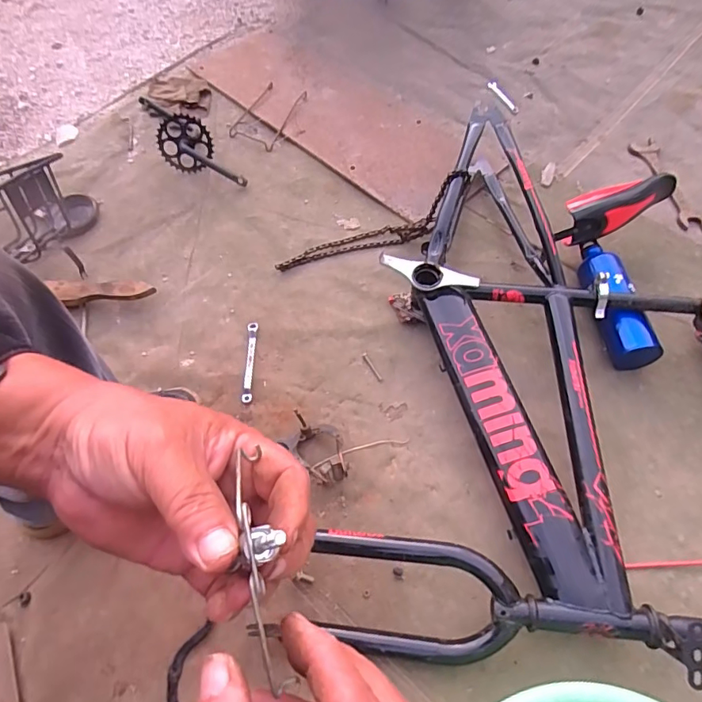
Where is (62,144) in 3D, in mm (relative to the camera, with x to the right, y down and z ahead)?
(-624, -447, 1080)

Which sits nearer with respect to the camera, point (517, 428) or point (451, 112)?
point (517, 428)

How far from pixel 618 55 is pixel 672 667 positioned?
1187mm

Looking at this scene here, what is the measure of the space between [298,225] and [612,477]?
0.661 m

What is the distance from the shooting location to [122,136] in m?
1.060

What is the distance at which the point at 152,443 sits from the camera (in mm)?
218

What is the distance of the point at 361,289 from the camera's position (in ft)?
2.811

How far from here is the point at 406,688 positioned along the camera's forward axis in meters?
0.578

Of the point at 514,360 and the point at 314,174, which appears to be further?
the point at 314,174

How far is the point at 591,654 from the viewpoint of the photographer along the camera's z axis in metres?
0.587

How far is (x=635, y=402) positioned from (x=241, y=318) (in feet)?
2.062

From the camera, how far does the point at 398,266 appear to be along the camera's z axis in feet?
2.531

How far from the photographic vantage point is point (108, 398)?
0.810 feet

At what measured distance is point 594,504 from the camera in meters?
0.604

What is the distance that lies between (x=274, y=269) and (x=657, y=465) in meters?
0.664

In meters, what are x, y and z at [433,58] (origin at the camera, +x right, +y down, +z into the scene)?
(0.181, -0.639, 1.089)

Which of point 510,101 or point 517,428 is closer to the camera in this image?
point 517,428

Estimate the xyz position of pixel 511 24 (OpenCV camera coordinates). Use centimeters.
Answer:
(37.1, -75.4, 115.3)

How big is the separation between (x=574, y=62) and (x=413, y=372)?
86.3 cm

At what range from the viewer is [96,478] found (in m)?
0.221

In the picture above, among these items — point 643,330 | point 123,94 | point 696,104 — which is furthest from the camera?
point 123,94

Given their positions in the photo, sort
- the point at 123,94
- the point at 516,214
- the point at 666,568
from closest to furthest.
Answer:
the point at 666,568 < the point at 516,214 < the point at 123,94

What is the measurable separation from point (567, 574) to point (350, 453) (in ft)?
1.008
